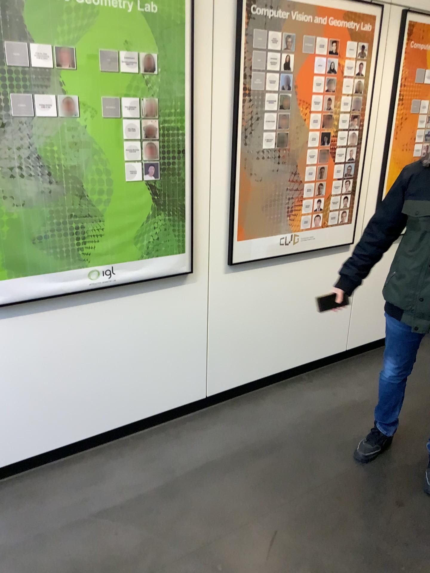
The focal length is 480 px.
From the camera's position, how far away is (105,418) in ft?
7.74

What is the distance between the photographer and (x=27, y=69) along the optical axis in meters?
1.70

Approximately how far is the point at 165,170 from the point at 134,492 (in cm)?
143

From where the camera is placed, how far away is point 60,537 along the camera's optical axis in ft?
6.14

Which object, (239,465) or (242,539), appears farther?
(239,465)

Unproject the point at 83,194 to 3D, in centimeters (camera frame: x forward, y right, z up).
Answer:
(195, -54, 35)

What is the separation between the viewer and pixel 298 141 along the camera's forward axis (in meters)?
2.47

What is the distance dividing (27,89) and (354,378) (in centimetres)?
246

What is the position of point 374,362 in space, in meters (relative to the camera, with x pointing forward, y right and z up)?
(3.28, 1.10, -0.57)

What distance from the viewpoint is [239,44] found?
2.13m

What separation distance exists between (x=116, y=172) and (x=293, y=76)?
1022 millimetres

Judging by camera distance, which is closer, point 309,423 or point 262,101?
point 262,101

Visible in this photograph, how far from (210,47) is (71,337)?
142cm

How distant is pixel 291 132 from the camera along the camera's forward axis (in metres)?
2.43

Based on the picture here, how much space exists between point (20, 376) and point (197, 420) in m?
0.98

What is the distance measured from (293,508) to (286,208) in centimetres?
146

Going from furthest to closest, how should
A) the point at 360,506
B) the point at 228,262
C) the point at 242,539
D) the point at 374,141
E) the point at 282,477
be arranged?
the point at 374,141 > the point at 228,262 > the point at 282,477 > the point at 360,506 > the point at 242,539

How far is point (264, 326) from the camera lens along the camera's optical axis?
277 cm

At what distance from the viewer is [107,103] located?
189cm

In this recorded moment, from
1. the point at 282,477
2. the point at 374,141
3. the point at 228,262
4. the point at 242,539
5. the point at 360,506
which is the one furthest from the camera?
the point at 374,141

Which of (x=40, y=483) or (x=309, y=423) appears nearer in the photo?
(x=40, y=483)

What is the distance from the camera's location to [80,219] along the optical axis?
1970 mm

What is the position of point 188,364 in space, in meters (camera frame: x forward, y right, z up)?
(2.54, -0.14, -0.45)
